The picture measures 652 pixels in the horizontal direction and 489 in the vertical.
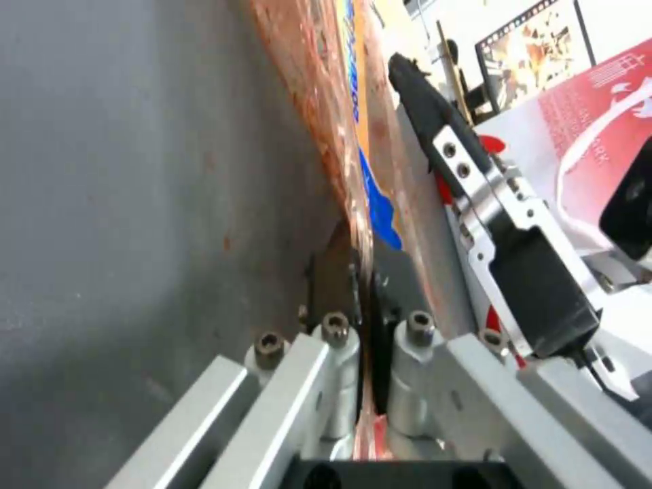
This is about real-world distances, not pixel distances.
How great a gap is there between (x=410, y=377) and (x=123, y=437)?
2.88 inches

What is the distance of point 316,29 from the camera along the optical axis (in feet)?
0.42

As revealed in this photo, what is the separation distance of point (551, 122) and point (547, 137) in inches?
0.56

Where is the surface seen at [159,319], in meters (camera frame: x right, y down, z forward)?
(-0.046, 0.016, 0.092)

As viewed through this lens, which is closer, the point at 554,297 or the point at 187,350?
the point at 187,350

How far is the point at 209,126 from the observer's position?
0.13 m

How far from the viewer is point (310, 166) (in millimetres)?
182

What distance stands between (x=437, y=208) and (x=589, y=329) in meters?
0.27

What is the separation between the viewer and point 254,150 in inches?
5.73

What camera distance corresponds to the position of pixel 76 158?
8.5cm

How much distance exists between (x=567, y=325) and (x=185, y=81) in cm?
17.6

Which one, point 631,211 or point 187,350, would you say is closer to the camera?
point 187,350

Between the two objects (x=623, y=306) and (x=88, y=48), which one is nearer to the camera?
(x=88, y=48)

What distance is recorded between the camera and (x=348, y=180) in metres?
0.13

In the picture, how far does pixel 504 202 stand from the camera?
0.494ft

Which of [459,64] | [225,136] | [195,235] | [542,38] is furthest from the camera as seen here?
[459,64]

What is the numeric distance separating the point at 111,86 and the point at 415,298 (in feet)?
0.34

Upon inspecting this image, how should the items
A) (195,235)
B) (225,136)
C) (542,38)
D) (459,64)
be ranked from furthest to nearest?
(459,64) > (542,38) > (225,136) > (195,235)

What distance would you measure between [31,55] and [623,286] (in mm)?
222

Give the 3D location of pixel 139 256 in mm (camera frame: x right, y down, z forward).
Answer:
(-52, 2, 92)

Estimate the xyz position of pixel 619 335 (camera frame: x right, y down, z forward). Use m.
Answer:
(0.128, 0.030, 0.143)

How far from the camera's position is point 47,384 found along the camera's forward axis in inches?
2.71

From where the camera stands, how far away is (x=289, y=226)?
15.2 centimetres
